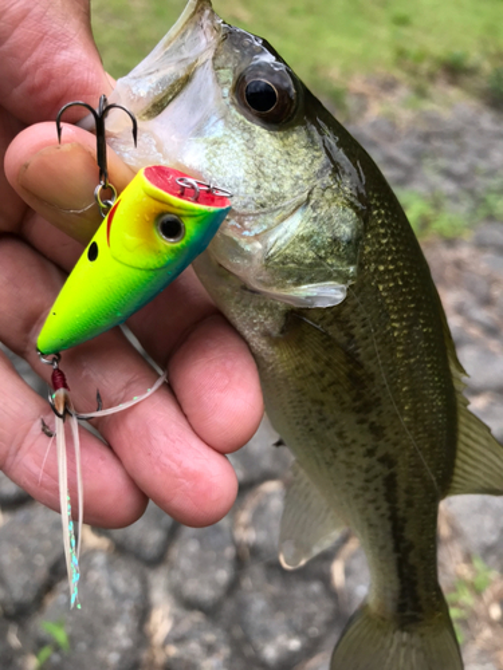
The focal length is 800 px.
Based on the photo, the length of the topwater lure at (x=121, y=284) is estimated at 0.08 m.
The length of the white tassel is about 0.05 m.
